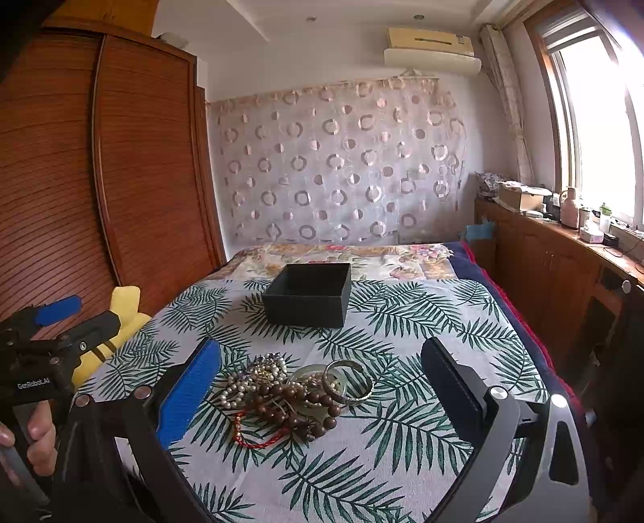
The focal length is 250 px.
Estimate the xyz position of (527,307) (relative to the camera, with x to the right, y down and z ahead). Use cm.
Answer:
(131.1, 23.1, 115.2)

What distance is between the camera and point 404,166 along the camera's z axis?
1.90 metres

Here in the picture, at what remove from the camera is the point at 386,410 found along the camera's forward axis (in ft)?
0.75

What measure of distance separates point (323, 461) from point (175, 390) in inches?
7.22

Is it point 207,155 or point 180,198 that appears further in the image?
point 207,155

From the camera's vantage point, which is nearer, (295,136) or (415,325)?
(415,325)

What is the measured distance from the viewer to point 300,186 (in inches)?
83.62

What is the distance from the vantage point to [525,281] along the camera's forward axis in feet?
3.92

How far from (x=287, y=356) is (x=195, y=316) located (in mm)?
235

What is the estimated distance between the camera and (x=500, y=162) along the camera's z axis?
168.7 cm

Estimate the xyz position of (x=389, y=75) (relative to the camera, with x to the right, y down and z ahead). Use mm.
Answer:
(599, -1702, 1597)

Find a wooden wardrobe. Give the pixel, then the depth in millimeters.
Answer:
(121,181), 728 millimeters

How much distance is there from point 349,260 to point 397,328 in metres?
1.04

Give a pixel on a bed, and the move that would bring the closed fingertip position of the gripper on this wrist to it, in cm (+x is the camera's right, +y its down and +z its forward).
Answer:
[422,322], offset (15.7, 4.3, 22.8)

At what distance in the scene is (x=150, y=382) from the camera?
27.4cm

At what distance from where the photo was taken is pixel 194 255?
4.198 ft

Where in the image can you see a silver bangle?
(348, 386)

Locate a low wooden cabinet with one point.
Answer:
(563,265)

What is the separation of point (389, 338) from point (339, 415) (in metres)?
0.14

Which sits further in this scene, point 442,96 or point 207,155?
point 207,155

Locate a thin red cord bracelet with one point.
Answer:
[257, 438]

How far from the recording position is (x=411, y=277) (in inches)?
43.98

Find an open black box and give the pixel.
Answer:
[308,294]
